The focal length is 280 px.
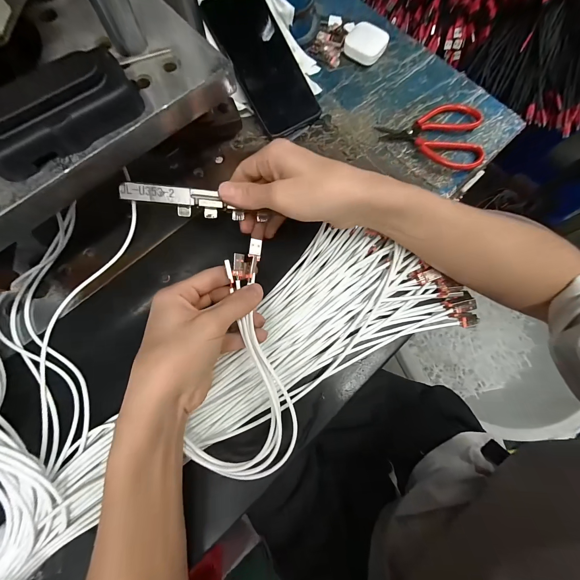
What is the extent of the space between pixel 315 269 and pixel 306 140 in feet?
0.57

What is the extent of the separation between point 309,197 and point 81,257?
25.8cm

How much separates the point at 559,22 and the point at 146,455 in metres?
0.79

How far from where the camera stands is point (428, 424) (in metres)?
0.43

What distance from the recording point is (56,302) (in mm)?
285

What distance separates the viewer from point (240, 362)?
25.6 cm

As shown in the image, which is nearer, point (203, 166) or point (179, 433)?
point (179, 433)

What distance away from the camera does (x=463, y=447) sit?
0.40 meters

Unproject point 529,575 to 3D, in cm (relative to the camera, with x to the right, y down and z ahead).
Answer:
(17.9, 21.3, 20.7)

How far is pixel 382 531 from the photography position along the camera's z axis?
1.165 feet

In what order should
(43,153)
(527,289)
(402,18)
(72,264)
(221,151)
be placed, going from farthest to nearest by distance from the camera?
(402,18)
(221,151)
(72,264)
(527,289)
(43,153)

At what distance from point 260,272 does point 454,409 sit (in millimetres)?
374

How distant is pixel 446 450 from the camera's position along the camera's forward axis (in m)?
0.40

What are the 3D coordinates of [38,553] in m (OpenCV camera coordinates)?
(-0.191, 0.200, 0.210)

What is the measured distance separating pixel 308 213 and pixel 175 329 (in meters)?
0.14

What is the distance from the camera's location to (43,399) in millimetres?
257

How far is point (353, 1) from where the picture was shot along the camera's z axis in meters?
0.40

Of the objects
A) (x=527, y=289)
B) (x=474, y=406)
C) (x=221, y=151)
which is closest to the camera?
(x=527, y=289)

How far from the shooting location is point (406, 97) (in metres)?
0.36

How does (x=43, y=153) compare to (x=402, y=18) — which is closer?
(x=43, y=153)

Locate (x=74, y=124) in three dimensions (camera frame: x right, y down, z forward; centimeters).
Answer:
(-14.0, -10.7, 18.0)

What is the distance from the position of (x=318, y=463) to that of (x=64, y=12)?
56.6 centimetres
